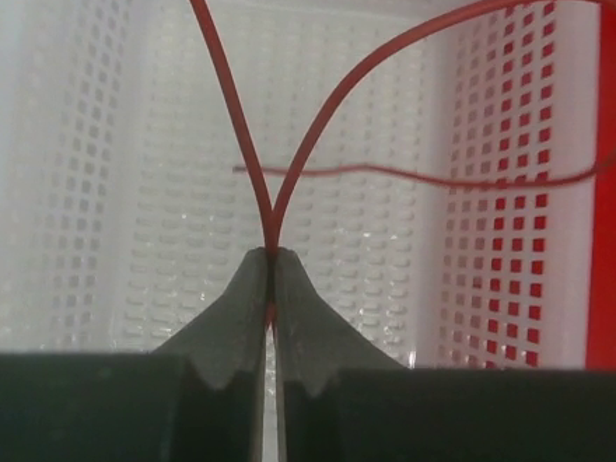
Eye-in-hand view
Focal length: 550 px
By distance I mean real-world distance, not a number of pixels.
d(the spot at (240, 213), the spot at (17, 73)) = 15.0 centimetres
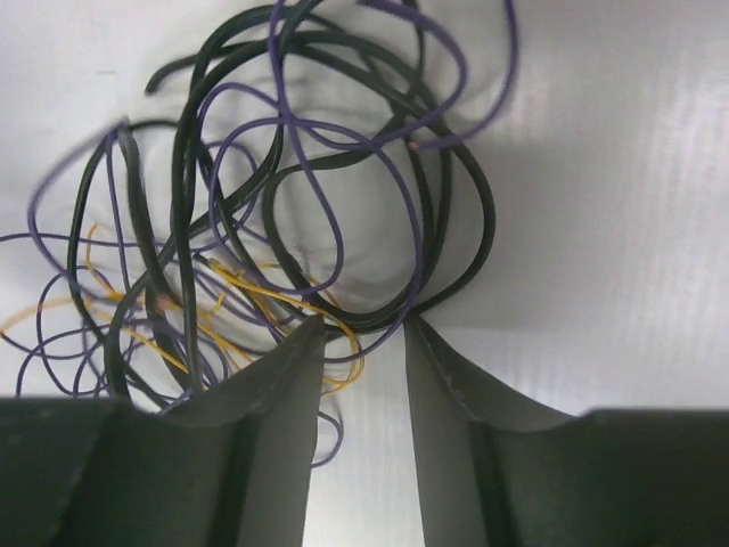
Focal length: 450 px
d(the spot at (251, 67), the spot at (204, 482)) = 13.6 centimetres
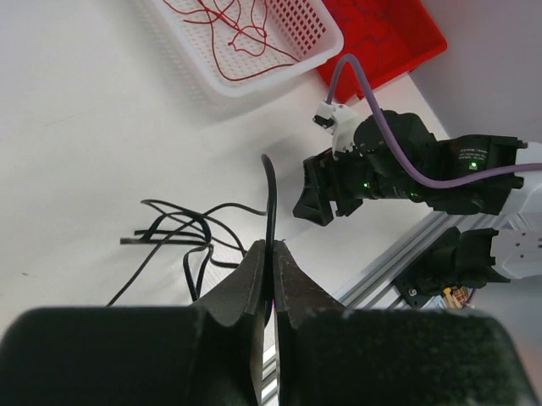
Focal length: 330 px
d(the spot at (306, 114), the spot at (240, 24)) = 20.8 centimetres
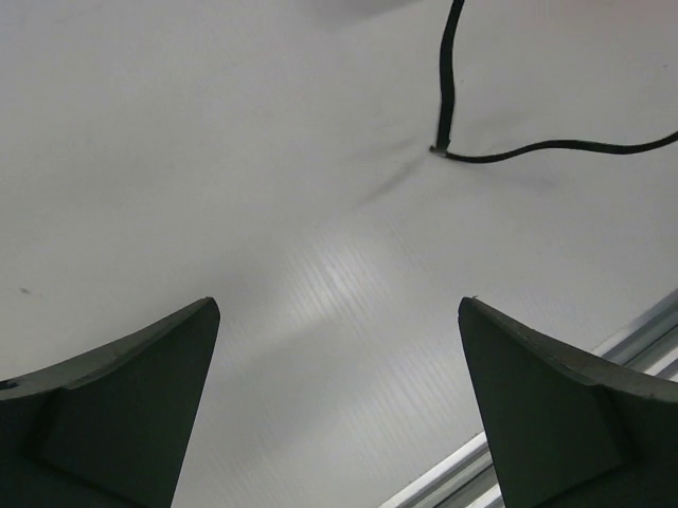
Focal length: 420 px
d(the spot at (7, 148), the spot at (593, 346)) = 49.1 centimetres
